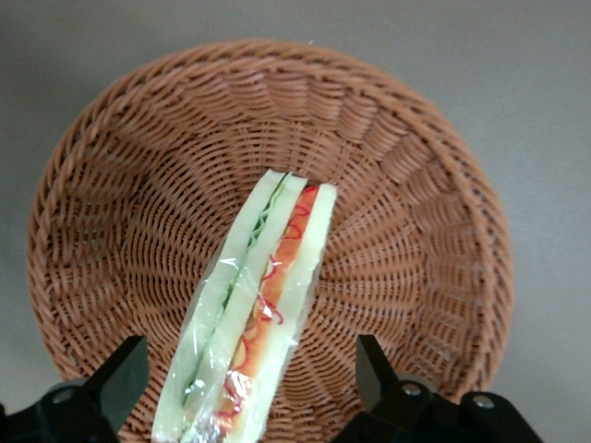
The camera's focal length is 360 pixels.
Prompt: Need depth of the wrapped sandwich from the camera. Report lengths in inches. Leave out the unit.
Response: 6.6

